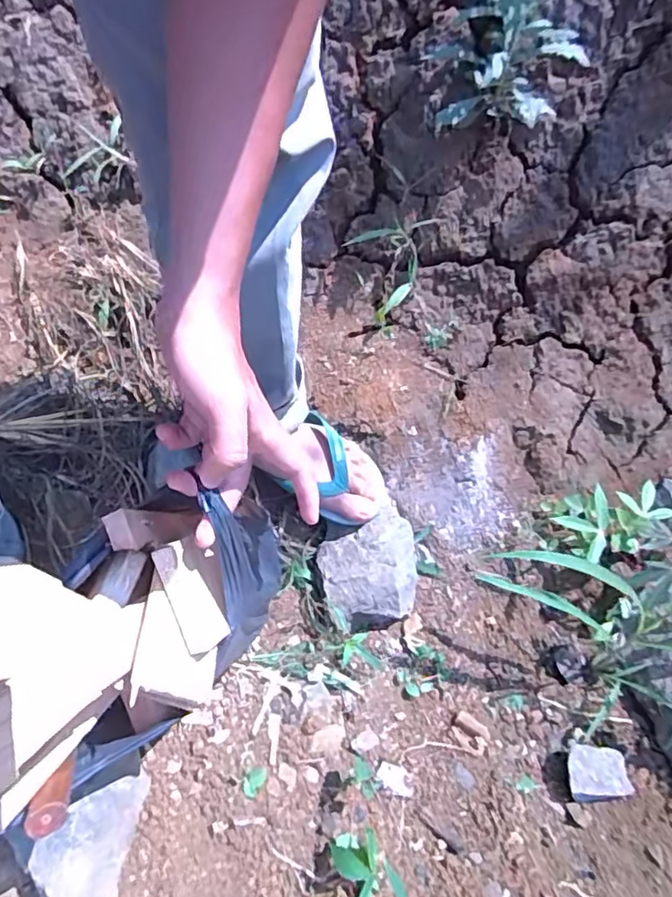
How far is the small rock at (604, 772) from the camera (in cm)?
61.2
